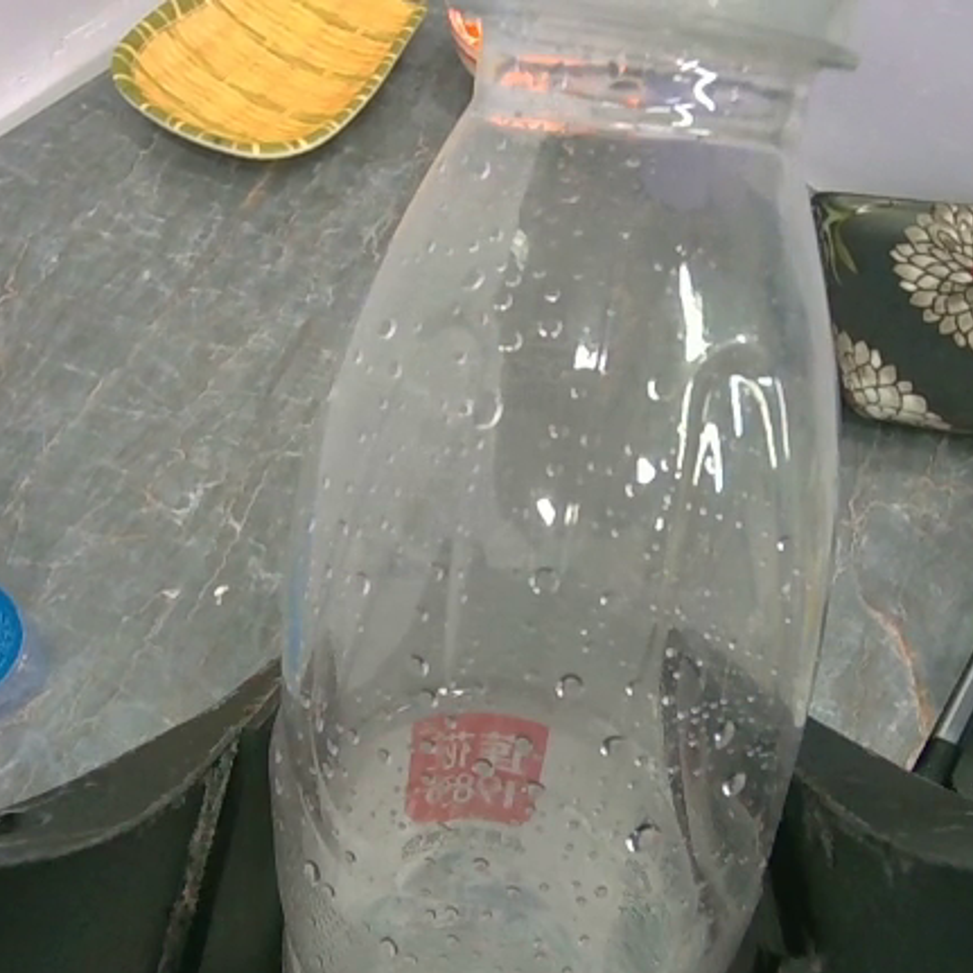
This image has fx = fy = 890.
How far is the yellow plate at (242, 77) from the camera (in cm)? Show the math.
Physical span ~ 17.7 cm
Opposite edges: (116, 80), (382, 80)
Span in the image = 382 - 116 = 266 px
Distance = focal length * physical span / span in the image = 890 * 17.7 / 266 = 59.2 cm
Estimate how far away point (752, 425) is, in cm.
8.1
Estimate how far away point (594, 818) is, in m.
0.08
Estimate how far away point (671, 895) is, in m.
0.08
